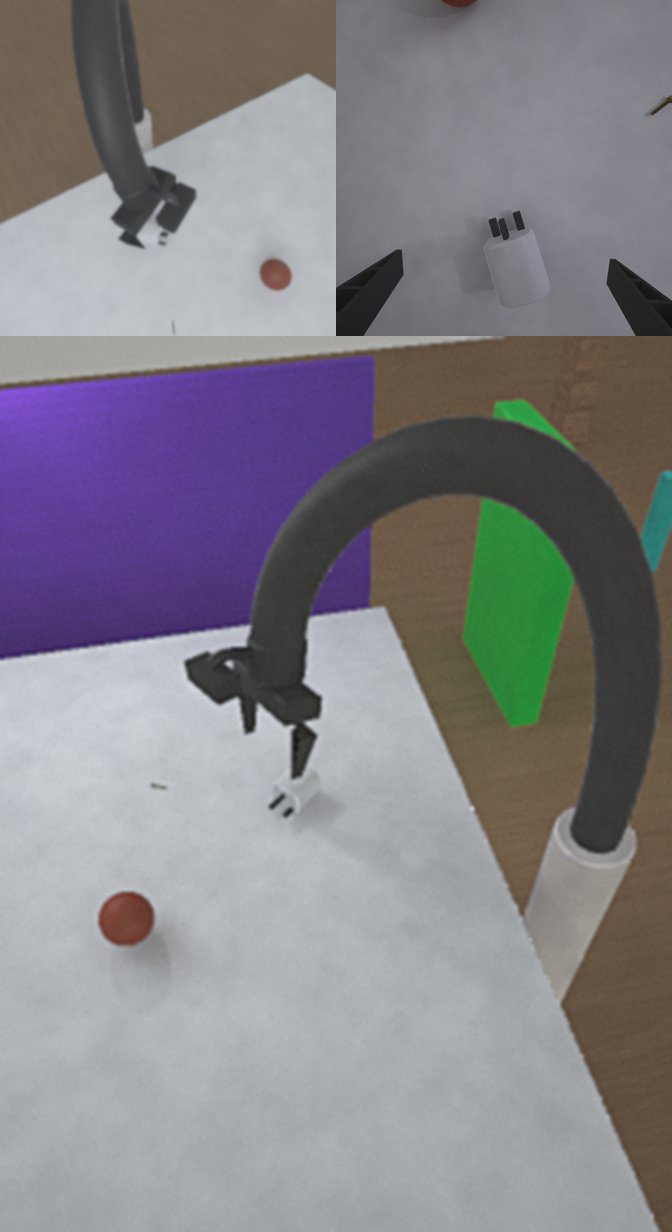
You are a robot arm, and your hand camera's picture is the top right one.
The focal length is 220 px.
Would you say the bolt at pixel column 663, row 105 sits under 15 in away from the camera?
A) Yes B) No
A) Yes
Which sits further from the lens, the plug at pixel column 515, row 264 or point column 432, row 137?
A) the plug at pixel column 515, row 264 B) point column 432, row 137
B) point column 432, row 137
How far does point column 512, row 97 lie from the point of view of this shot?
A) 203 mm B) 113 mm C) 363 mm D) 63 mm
A) 203 mm
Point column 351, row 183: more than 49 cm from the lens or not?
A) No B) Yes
A) No
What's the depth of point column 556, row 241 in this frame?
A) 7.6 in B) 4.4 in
A) 7.6 in
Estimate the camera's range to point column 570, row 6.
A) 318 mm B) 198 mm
B) 198 mm
